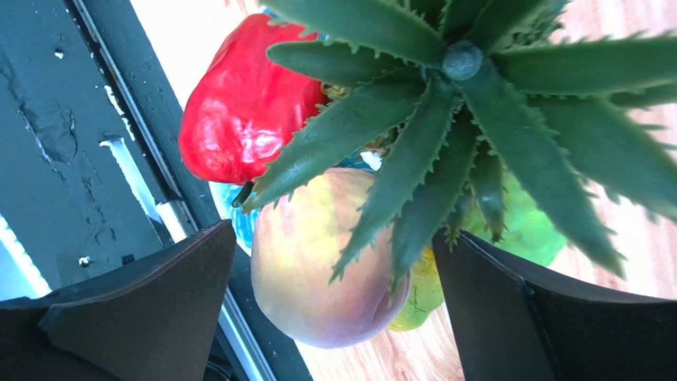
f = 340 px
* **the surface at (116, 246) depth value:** 25.3 centimeters.
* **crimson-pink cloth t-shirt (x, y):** Can't see any crimson-pink cloth t-shirt.
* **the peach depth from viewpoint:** 11.4 centimeters.
